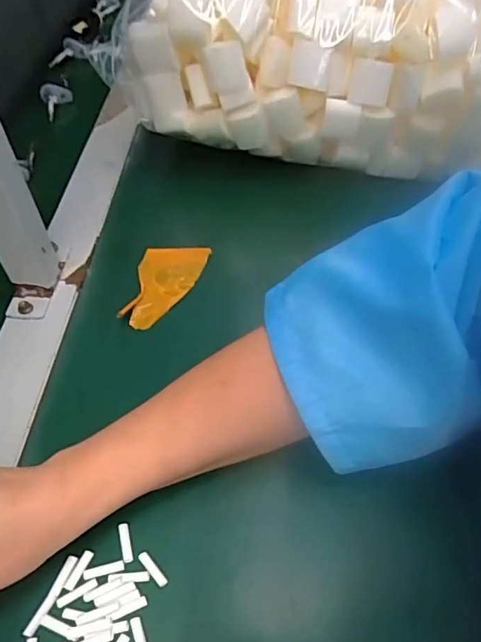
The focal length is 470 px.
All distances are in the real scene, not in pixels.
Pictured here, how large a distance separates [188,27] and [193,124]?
0.077 meters

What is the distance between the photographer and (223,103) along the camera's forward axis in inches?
19.21

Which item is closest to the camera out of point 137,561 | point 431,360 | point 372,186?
point 431,360

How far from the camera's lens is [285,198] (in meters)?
0.533

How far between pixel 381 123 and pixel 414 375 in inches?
12.43

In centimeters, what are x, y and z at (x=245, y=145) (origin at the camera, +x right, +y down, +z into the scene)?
(0.9, -16.7, 51.2)

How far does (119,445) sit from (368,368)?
144mm

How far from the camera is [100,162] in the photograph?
0.555 meters

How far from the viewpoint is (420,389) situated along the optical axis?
9.63 inches

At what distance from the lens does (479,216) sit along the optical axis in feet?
0.790

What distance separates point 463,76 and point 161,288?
0.319m

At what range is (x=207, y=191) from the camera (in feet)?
1.714

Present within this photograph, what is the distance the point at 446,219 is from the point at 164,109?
0.332 meters

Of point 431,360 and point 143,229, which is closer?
point 431,360

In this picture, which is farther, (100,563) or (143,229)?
(143,229)

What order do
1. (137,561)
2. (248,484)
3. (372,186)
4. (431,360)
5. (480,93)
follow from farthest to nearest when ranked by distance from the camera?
(372,186)
(480,93)
(248,484)
(137,561)
(431,360)

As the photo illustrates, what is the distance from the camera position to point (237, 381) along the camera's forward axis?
0.930ft

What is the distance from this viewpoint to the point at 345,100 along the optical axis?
1.519 feet

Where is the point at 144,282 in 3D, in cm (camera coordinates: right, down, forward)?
(-7.9, -2.7, 42.3)

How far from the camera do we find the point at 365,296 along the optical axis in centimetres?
25.9

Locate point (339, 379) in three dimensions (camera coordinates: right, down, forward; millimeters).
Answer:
(58, 36, 264)

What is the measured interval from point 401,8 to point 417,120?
0.086 m

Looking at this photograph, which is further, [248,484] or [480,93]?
[480,93]
